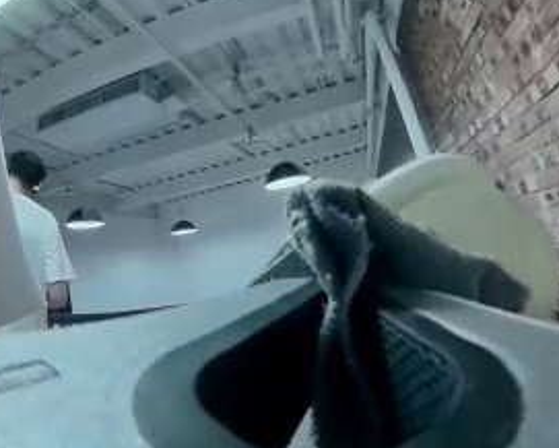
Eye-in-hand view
If you stretched a string from point 487,23 straight to point 397,50, how long would it be, in m? Reply in plain English.
Around 1.18 m.
For my depth test, please say which of point 481,69 and point 359,25 is the farther object. Reply in plain English.
Point 359,25, by depth.
does point 397,50 exceed 1 m in distance from the camera
(Y/N)
Y
Which has the larger distance to the camera, point 487,23 or point 411,126? Reply in plain English.
Farther: point 411,126
How far away does point 291,174 sit from the point where this was shot, in m? Reply in plain English.
3.24 m.
Please report the distance between the lens and point 190,98. Report lengths in m. Reply in plain English.
I'd say 2.70 m.
